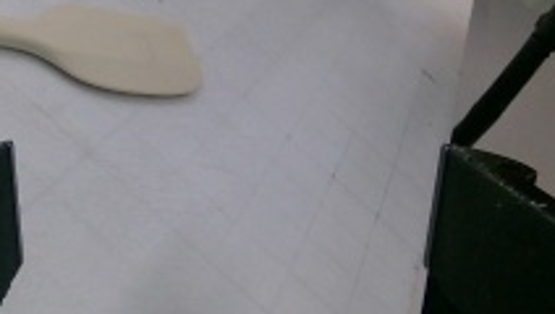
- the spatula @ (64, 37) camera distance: 0.185 metres
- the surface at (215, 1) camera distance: 0.264 metres
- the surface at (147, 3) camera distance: 0.230 metres
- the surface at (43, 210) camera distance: 0.143 metres
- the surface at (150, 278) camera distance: 0.153 metres
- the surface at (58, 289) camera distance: 0.133 metres
